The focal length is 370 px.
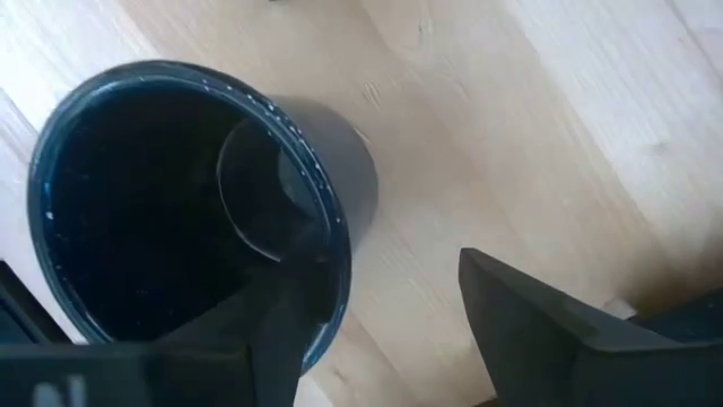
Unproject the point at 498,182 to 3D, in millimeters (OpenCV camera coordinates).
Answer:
(64, -9, 169)

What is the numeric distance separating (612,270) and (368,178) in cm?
12.2

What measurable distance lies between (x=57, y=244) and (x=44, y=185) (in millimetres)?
20

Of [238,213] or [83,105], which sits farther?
[238,213]

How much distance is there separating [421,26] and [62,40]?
0.19 meters

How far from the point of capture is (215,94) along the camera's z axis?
95mm

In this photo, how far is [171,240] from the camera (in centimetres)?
16.2

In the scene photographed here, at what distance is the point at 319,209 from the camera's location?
9.7cm

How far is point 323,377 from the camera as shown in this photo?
0.22m

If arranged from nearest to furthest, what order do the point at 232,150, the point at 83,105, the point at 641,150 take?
the point at 83,105
the point at 641,150
the point at 232,150

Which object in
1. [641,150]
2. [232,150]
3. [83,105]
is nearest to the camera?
[83,105]

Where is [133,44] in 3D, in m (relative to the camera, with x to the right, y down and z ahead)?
(-0.117, -0.081, 0.189)

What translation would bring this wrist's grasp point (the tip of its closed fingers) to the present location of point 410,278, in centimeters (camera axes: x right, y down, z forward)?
(1.5, 2.1, 8.1)

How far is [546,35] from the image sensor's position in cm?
15.1

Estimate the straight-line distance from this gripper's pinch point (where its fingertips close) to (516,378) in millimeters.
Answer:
44

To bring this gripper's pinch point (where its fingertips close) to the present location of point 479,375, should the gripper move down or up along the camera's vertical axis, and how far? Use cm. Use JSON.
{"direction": "down", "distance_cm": 7.5}

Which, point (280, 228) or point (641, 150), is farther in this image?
point (280, 228)

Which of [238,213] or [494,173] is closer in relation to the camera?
[494,173]

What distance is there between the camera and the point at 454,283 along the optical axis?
186mm

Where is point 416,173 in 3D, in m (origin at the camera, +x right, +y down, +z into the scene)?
(0.027, -0.014, 0.176)

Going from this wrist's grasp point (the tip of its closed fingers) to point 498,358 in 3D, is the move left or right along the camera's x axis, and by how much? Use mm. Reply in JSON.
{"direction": "right", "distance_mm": 21}

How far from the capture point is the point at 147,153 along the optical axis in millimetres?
148

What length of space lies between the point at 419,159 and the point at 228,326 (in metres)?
0.13

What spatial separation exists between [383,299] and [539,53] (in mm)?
137

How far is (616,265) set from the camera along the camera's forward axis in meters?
0.17

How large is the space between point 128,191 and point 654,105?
0.706 feet

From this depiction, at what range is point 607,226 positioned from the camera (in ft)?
0.54
